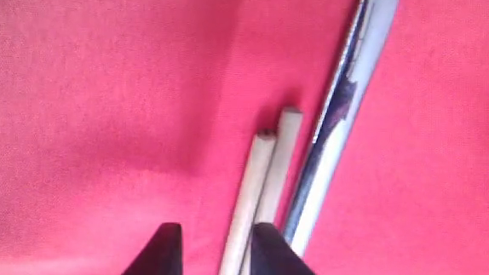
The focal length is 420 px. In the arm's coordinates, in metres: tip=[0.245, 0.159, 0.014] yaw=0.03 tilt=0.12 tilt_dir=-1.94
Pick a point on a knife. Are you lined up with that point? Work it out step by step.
Knife: pixel (345, 94)
Where the gripper would land: (221, 210)
Offset right in the picture ≈ 0.033 m
Offset up in the picture ≈ 0.043 m
Picture right, in the arm's axes = (cos(yaw), sin(yaw)) = (cos(0.03), sin(0.03)) = (1.000, 0.030)
Picture up, in the arm's axes = (-sin(yaw), cos(yaw)) = (-0.030, 1.000)
Move = offset right × picture right + offset up × picture up = 0.033 × (1.000, 0.030) + 0.043 × (-0.030, 1.000) = (0.032, 0.044) m
Target = tip + move = (0.245, 0.159) + (0.032, 0.044) = (0.277, 0.203) m
Distance to move = √(0.032² + 0.044²) = 0.054 m
Lined up (within 0.02 m)? 0.054 ≥ 0.02, so no
